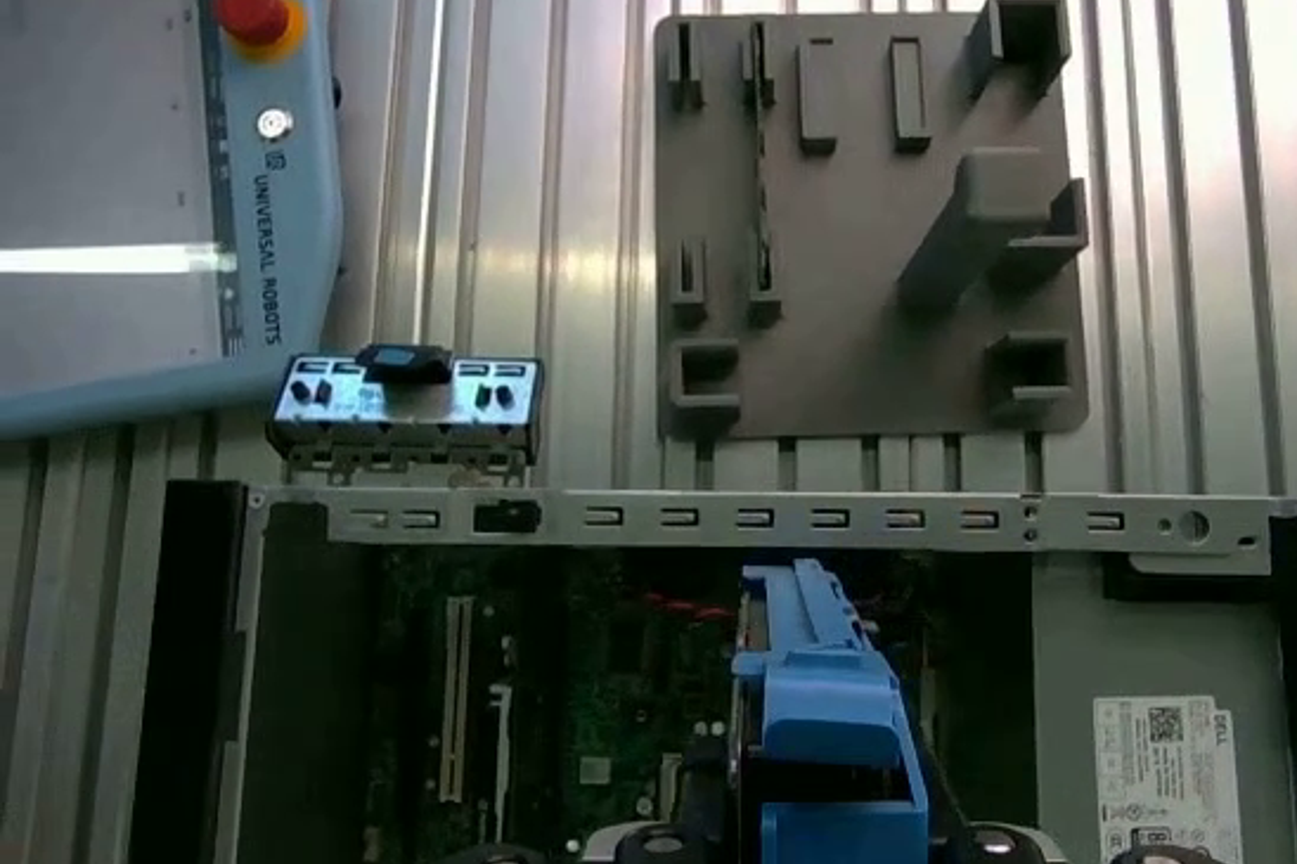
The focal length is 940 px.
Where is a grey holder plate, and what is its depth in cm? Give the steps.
Pixel: (843, 155)
Opposite edges: (656, 221), (1085, 212)
Apparent span = √((1085 − 656)² + (221 − 212)²) = 429 px
Real span ≈ 20.2 cm
Depth = focal length × real span ÷ apparent span = 940 × 20.2 ÷ 429 = 44.3 cm
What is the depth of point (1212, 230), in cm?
47.4
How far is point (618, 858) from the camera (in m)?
0.108
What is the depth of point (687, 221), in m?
0.459
